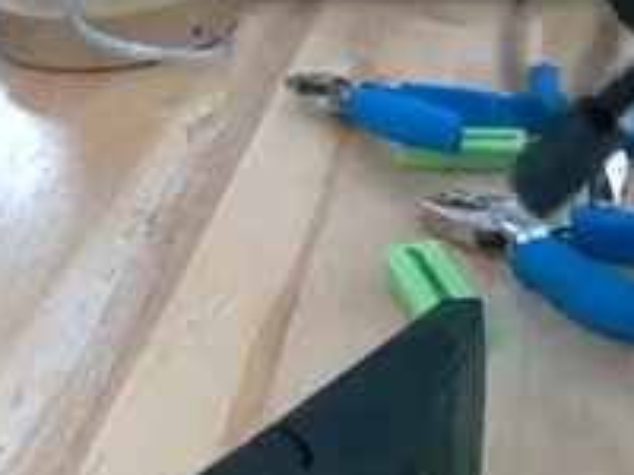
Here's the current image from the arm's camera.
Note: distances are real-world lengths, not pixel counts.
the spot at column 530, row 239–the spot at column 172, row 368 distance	13.1 centimeters
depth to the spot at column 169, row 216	44.7 centimeters
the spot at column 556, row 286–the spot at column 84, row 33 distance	31.3 centimeters
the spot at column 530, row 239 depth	37.3 centimeters
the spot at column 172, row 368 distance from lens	36.2 centimeters
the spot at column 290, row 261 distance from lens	40.9 centimeters
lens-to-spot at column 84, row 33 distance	56.2 centimeters
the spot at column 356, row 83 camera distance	52.5 centimeters
